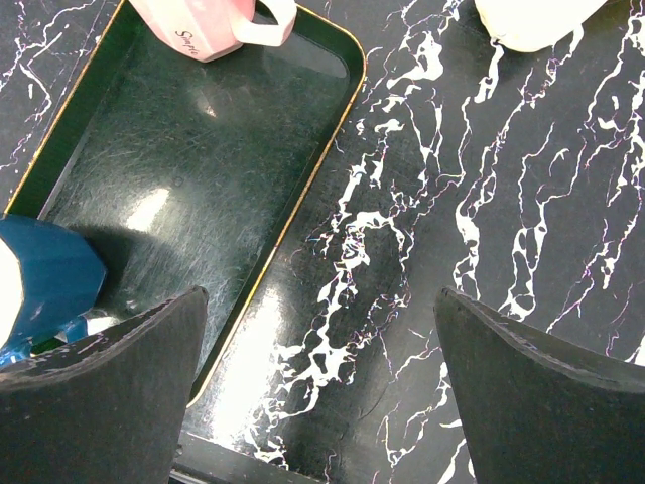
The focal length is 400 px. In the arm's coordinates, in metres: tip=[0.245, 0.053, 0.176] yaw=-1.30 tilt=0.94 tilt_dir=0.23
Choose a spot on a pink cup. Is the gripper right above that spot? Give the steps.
Pink cup: pixel (203, 29)
Spot straight below the gripper: (311, 284)
Offset right in the image ≈ -0.070 m
Offset up in the image ≈ 0.160 m
Image right, in the arm's axes = (cos(yaw), sin(yaw)) = (cos(-1.30), sin(-1.30)) = (0.267, -0.964)
Image up, in the arm's axes = (-sin(yaw), cos(yaw)) = (0.964, 0.267)
Move = offset right × image right + offset up × image up = -0.070 × (0.267, -0.964) + 0.160 × (0.964, 0.267) = (0.136, 0.110) m
Target = tip + move = (0.245, 0.053) + (0.136, 0.110) = (0.381, 0.163) m
Distance to move = √(0.136² + 0.110²) = 0.175 m
Lined up (within 0.02 m)? 0.175 ≥ 0.02, so no
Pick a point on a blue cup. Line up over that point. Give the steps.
Blue cup: pixel (52, 274)
Spot straight below the gripper: (311, 284)
Offset right in the image ≈ -0.143 m
Offset up in the image ≈ 0.009 m
Image right, in the arm's axes = (cos(yaw), sin(yaw)) = (cos(-1.30), sin(-1.30)) = (0.267, -0.964)
Image up, in the arm's axes = (-sin(yaw), cos(yaw)) = (0.964, 0.267)
Move = offset right × image right + offset up × image up = -0.143 × (0.267, -0.964) + 0.009 × (0.964, 0.267) = (-0.030, 0.140) m
Target = tip + move = (0.245, 0.053) + (-0.030, 0.140) = (0.215, 0.193) m
Distance to move = √((-0.030)² + 0.140²) = 0.143 m
Lined up before moving (within 0.02 m)? 0.143 ≥ 0.02, so no
